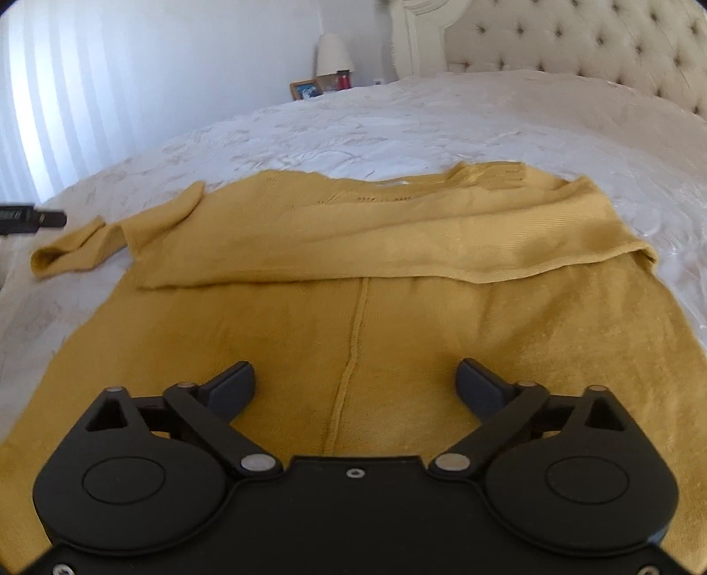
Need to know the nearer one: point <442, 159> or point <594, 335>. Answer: point <594, 335>
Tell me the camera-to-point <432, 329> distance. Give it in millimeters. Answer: 148 millimetres
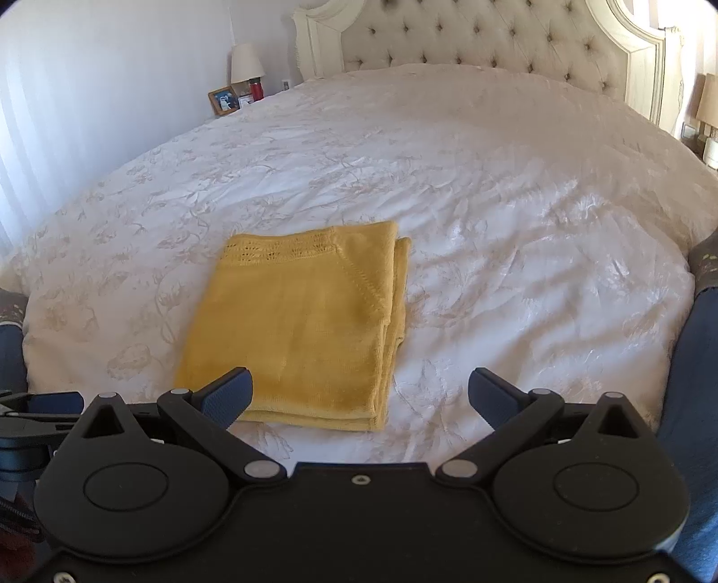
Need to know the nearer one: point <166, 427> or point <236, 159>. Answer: point <166, 427>
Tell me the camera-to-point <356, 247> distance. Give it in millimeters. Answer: 348 millimetres
